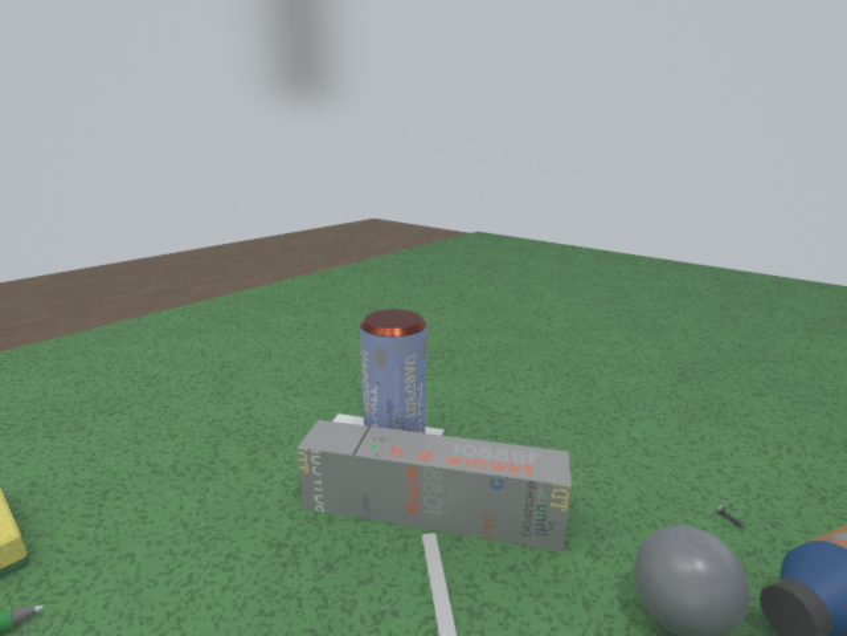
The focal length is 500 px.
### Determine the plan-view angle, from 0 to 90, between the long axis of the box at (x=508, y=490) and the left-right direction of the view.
12°.

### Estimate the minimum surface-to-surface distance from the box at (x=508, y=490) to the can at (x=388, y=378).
0.4 inches.

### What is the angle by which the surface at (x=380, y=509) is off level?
90°.

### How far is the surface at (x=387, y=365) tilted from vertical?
0°.

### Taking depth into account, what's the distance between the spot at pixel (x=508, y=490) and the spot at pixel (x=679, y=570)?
4.2 inches.

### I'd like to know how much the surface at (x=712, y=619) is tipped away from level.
81°.

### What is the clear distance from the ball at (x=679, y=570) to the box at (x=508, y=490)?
1.8 inches.

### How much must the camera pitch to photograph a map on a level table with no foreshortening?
70°.

